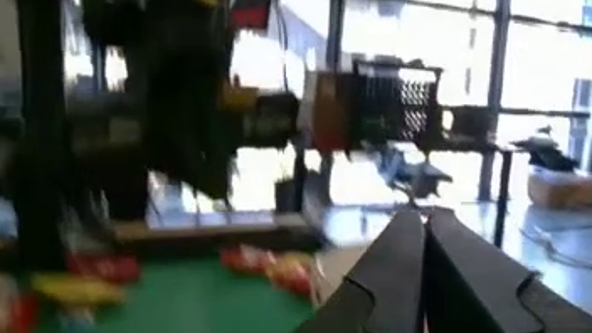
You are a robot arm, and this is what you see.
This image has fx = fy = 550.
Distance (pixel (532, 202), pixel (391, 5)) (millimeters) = 2000
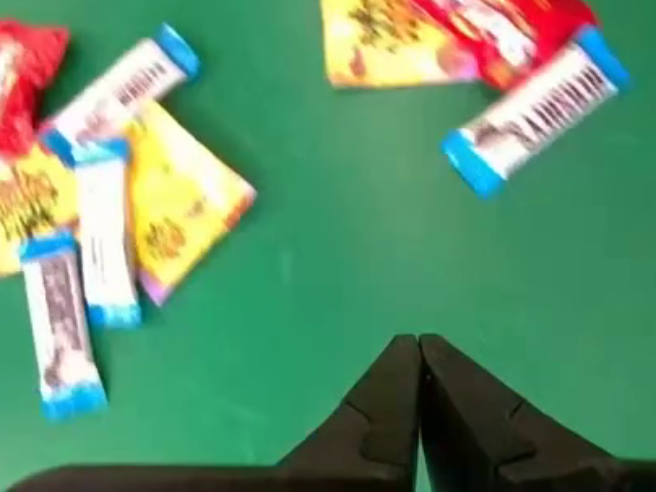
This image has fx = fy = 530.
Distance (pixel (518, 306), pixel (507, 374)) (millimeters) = 32
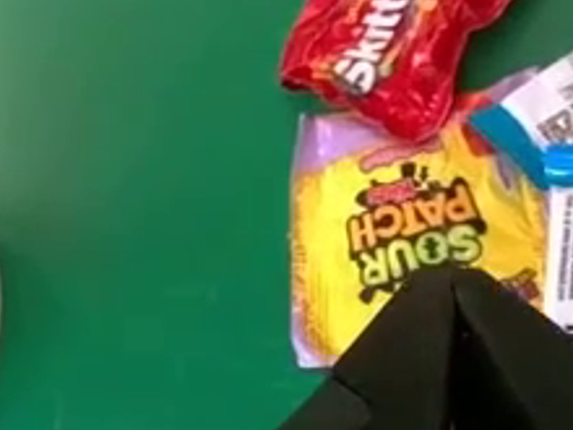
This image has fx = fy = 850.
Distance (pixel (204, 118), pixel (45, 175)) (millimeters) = 61
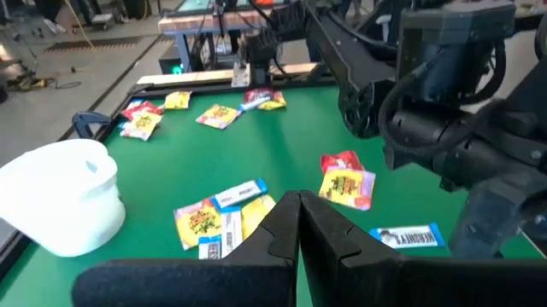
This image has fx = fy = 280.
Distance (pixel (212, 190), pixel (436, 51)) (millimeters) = 381
